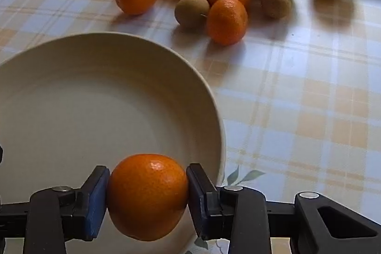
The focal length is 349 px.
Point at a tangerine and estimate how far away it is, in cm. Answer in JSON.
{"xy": [147, 196], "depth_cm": 11.7}
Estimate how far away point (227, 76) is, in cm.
24.3
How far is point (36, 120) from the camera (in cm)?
24.4
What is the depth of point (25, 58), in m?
0.258
